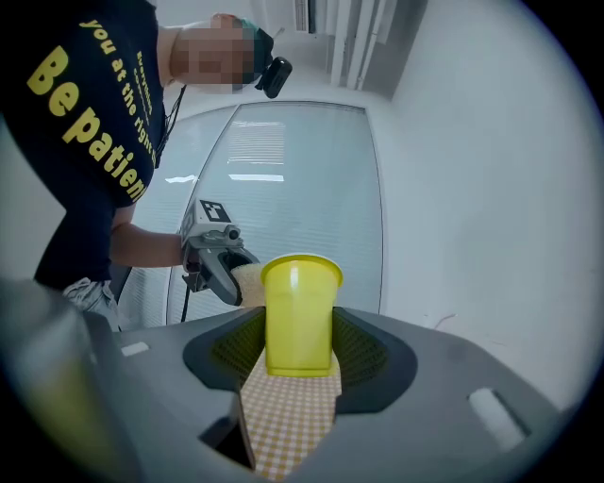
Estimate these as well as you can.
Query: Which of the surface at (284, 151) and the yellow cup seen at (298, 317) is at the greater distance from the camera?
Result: the surface at (284, 151)
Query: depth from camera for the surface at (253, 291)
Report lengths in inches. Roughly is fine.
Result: roughly 7in
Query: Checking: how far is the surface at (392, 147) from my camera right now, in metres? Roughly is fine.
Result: roughly 0.75m
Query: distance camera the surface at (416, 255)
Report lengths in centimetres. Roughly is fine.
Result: roughly 59cm
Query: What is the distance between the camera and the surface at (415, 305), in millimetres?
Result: roughly 524mm
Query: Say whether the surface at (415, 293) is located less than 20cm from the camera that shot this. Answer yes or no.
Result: no
